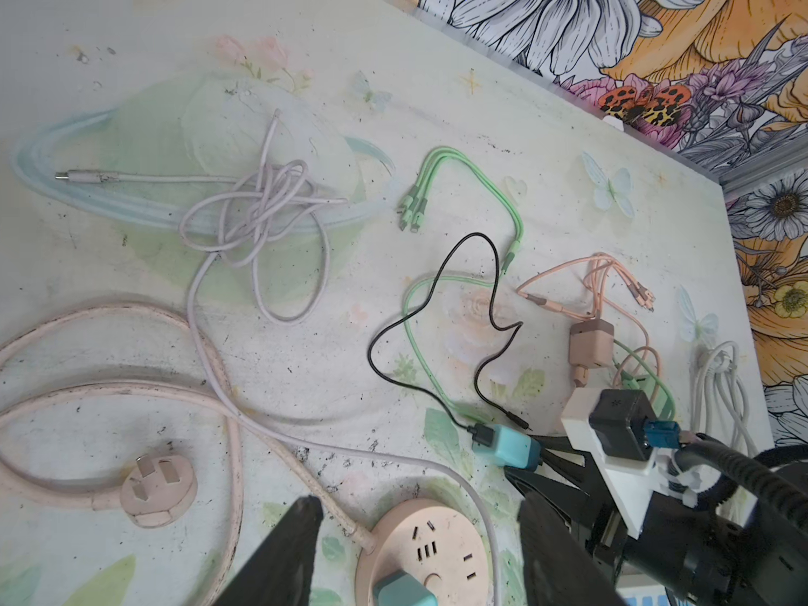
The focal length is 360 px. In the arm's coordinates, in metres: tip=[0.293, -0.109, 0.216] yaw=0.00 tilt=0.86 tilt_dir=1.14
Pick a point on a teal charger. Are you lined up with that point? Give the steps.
Teal charger: at (406, 603)
Spot straight below the gripper: (300, 463)
Gap right in the picture ≈ 0.060 m
Gap up in the picture ≈ -0.073 m
Picture right, in the arm's axes = (cos(yaw), sin(yaw)) = (cos(0.00), sin(0.00)) = (1.000, 0.000)
Picture up, in the arm's axes = (-sin(yaw), cos(yaw)) = (0.000, 1.000)
Move = gap right · picture right + gap up · picture up = 0.060 · (1.000, 0.000) + (-0.073) · (0.000, 1.000) = (0.060, -0.073) m
Goal = tip + move = (0.293, -0.109) + (0.060, -0.073) = (0.353, -0.182) m
Length of the move = √(0.060² + (-0.073)²) = 0.094 m
Lined up (within 0.02 m)? 0.094 ≥ 0.02, so no
